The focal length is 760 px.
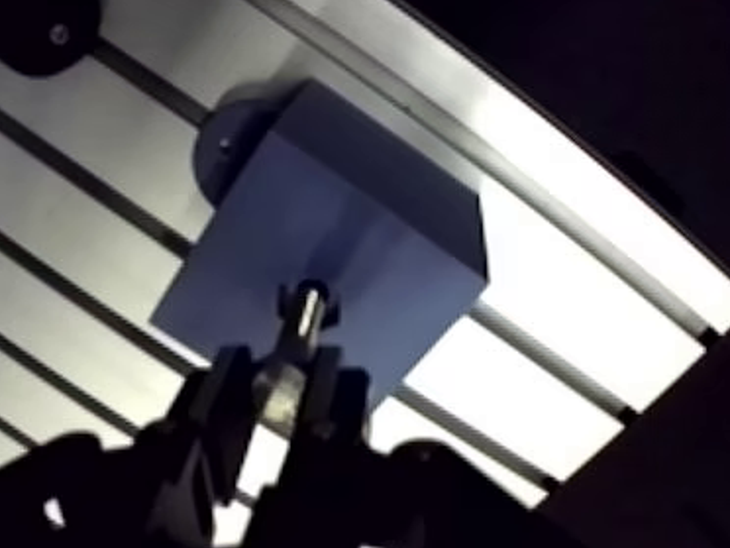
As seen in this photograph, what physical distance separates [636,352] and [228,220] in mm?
178

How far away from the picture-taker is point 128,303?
1.007 feet

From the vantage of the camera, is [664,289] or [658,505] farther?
[658,505]

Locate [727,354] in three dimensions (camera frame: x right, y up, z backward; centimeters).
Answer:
(70.9, -15.5, -135.0)

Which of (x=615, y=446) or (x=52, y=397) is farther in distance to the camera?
(x=615, y=446)

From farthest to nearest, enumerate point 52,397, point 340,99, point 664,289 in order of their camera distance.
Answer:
point 52,397, point 664,289, point 340,99

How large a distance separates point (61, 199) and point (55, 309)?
0.053 m

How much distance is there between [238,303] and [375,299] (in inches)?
1.60

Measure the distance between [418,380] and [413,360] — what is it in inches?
3.57

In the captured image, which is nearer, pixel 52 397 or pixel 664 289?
pixel 664 289

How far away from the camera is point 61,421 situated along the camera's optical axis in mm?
342

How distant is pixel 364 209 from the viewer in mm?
203

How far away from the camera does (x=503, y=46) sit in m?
1.121

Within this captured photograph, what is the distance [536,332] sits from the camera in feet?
0.962

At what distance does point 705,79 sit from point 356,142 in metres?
1.063

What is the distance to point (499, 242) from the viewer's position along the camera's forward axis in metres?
0.278

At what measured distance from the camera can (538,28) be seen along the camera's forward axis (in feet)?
3.611

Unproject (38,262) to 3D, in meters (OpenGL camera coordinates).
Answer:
(-0.144, 0.006, -0.310)

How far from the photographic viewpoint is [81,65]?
0.863ft

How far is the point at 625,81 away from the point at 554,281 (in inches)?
37.62

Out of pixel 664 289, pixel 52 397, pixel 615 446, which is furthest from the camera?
pixel 615 446

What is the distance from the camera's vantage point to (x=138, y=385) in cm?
32.6

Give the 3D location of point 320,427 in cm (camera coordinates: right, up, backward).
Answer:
(-0.8, -2.7, -13.4)
